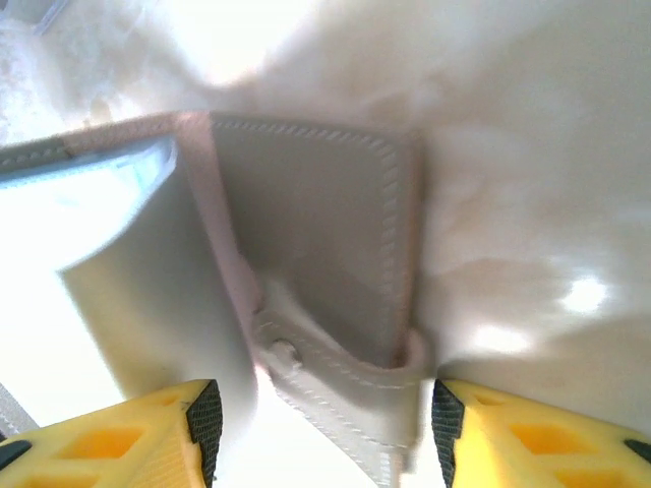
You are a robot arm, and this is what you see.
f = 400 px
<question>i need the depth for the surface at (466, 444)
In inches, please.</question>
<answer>It's about 2.9 inches away.</answer>
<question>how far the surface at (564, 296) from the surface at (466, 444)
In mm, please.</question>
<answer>Looks like 33 millimeters.</answer>
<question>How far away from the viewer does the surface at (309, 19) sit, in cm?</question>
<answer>It's 7.7 centimeters away.</answer>
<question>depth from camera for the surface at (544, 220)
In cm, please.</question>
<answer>I'd estimate 6.2 centimeters.</answer>
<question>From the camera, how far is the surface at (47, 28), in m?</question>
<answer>That's 0.174 meters.</answer>
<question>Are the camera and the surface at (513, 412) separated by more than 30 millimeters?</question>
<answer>yep</answer>
